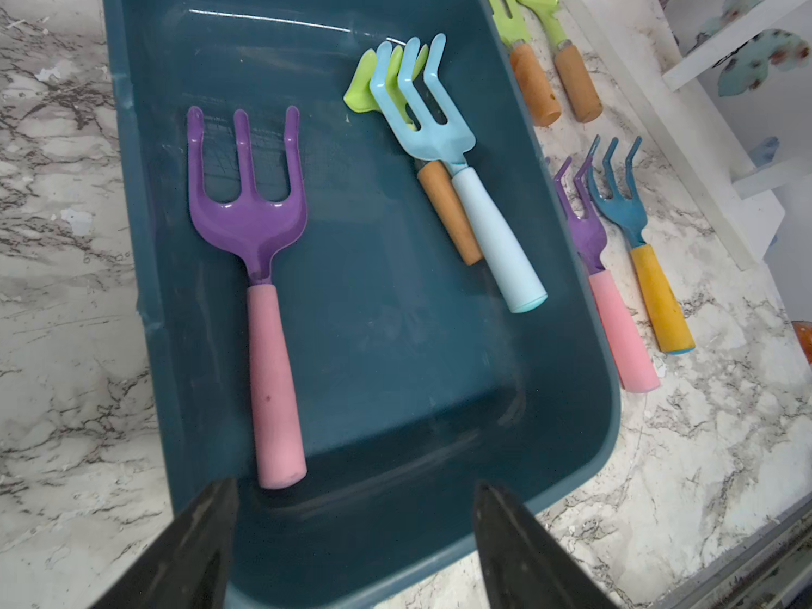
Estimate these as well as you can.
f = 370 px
Which of the light blue hand rake @ (443, 142) or the light blue handle @ (516, 278) has the larger y coordinate if y increases downward in the image?
a. the light blue handle
b. the light blue hand rake
Answer:
a. the light blue handle
If your eyes travel down the frame, which of the light blue hand rake @ (443, 142) or the light blue handle @ (516, 278) is the final one they meet?
a. the light blue handle
b. the light blue hand rake
Answer:
a. the light blue handle
